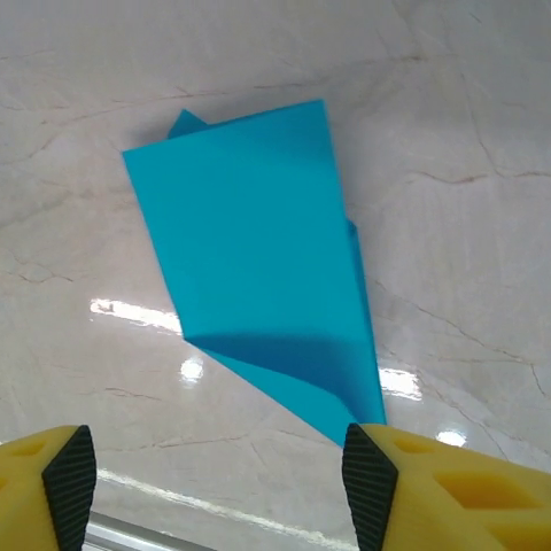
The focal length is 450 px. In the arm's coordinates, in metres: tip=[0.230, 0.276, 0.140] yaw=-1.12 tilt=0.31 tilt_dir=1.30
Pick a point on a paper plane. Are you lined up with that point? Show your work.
Paper plane: pixel (251, 264)
Going straight down, the gripper lands at: (281, 283)
Error right in the image ≈ -0.014 m
Error up in the image ≈ 0.009 m
Image right, in the arm's axes = (cos(yaw), sin(yaw)) = (cos(-1.12), sin(-1.12)) = (0.436, -0.900)
Image up, in the arm's axes = (-sin(yaw), cos(yaw)) = (0.900, 0.436)
Move = error right * image right + error up * image up = -0.014 * (0.436, -0.900) + 0.009 * (0.900, 0.436) = (0.002, 0.017) m
Target = tip + move = (0.230, 0.276) + (0.002, 0.017) = (0.232, 0.293) m
Distance to move = sqrt(0.002^2 + 0.017^2) = 0.017 m
Lined up (within 0.02 m)? 0.017 < 0.02, so yes
